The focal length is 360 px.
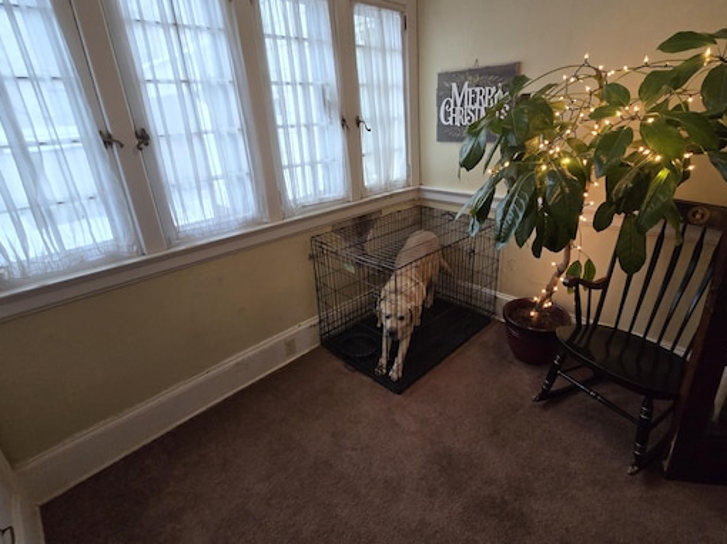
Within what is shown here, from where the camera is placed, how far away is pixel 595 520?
4.22 ft

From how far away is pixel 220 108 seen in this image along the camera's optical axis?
65.6 inches

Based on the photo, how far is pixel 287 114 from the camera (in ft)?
6.17

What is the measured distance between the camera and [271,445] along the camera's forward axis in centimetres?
172

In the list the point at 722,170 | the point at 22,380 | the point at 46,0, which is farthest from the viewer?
the point at 22,380

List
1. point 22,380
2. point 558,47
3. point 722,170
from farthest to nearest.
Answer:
point 558,47
point 22,380
point 722,170

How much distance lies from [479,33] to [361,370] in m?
2.10

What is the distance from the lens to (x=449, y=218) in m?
2.58

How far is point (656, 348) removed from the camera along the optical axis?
1489mm

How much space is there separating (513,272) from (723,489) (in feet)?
4.46

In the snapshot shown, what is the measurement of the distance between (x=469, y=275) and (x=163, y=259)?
6.28 feet

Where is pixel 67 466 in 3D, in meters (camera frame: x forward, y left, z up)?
(1.62, 1.18, -0.78)

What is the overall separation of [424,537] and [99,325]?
1.50 meters

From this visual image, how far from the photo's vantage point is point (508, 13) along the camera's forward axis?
186cm

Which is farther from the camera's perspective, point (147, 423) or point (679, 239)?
point (147, 423)

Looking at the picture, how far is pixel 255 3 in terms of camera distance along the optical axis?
64.3 inches

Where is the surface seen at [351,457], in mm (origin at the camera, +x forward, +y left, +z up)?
(1621, 42, -792)

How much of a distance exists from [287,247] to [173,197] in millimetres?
634

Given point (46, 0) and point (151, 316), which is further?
point (151, 316)

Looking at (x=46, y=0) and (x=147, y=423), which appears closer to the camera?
(x=46, y=0)

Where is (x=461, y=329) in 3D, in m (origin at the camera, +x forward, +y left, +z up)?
(2.38, -0.66, -0.37)

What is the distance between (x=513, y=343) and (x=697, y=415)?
87cm

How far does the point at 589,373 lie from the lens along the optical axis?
1.96 meters
